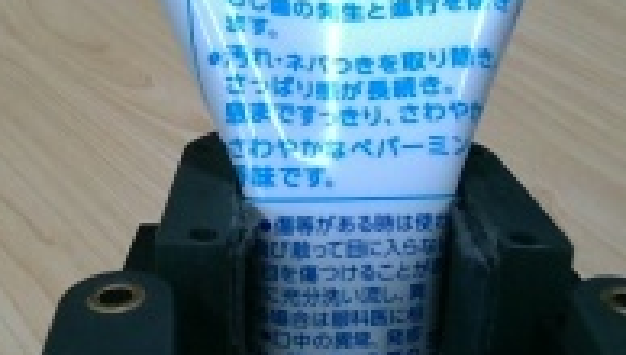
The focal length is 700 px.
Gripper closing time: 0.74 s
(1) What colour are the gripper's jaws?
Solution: The gripper's jaws are black.
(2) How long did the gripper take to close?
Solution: The gripper took 0.74 s to close.
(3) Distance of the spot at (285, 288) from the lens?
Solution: approx. 8.8 cm
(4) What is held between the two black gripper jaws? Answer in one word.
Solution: Tube
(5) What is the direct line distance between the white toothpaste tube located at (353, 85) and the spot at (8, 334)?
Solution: approx. 25.2 cm
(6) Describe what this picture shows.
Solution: A white tube printed with blue Japanese text is held between two black gripper jaws above a light wood-grain surface.
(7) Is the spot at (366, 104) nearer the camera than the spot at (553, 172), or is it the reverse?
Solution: the spot at (366, 104)
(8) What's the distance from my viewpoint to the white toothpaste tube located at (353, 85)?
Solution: approx. 8.4 cm
